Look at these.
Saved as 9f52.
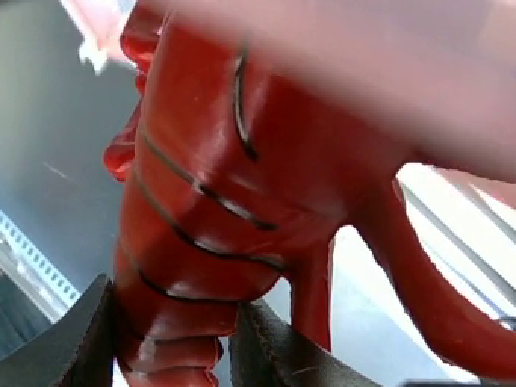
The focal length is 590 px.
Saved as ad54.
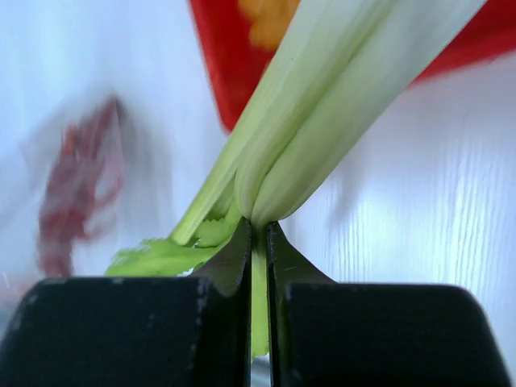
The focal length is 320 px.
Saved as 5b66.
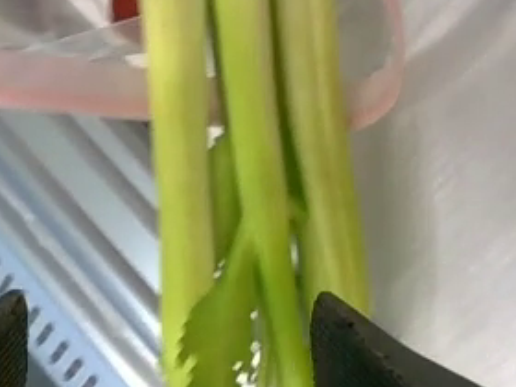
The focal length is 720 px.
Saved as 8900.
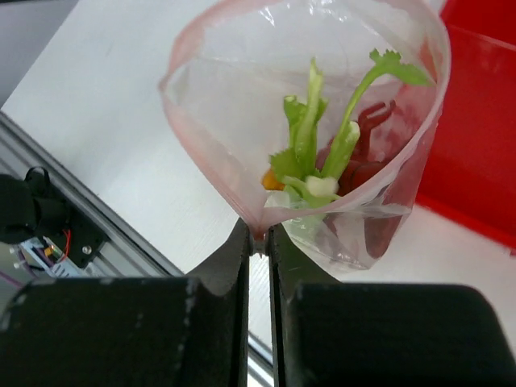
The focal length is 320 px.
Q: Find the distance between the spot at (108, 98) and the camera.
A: approximately 563 mm
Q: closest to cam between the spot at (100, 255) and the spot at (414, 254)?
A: the spot at (414, 254)
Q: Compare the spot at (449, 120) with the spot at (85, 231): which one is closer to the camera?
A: the spot at (449, 120)
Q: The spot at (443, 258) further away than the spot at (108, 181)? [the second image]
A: no
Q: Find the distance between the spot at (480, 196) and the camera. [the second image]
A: approximately 289 mm
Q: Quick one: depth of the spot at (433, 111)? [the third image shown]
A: approximately 237 mm
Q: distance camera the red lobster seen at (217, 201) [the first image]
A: approximately 97 mm
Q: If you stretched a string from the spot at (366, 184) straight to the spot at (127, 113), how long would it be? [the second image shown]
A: approximately 344 mm
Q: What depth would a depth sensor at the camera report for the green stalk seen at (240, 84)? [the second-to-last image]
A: approximately 200 mm
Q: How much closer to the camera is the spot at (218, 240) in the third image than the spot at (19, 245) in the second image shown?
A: 371 mm
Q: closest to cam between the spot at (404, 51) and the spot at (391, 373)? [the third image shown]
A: the spot at (391, 373)
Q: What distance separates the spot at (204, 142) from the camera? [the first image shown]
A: approximately 93 mm
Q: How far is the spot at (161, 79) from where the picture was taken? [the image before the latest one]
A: approximately 194 mm
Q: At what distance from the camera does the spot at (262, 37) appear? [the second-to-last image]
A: approximately 199 mm
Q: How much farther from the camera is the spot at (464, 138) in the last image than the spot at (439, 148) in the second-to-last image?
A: 205 mm
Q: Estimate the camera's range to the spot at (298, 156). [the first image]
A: approximately 93 mm
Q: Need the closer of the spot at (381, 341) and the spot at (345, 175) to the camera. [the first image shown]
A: the spot at (345, 175)
